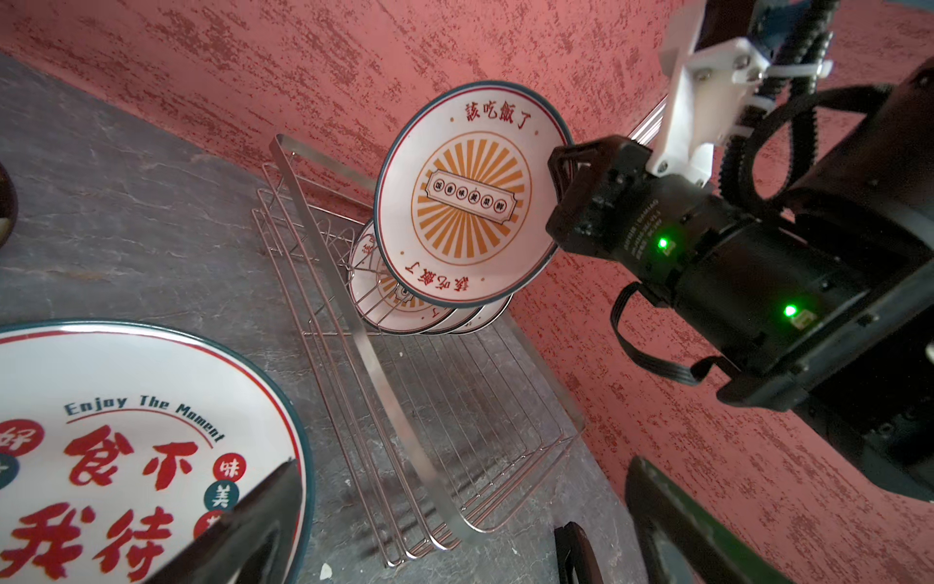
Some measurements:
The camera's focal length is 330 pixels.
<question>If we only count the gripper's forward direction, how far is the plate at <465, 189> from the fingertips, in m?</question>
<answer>0.262 metres</answer>
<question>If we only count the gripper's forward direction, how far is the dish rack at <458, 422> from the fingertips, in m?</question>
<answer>0.254 metres</answer>
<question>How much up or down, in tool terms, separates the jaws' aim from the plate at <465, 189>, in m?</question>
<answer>0.027 metres up</answer>
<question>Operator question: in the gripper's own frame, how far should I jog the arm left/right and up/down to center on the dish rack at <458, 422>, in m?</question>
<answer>0.002 metres left / 0.253 metres down</answer>
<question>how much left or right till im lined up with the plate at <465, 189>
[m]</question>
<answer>0.006 metres right</answer>
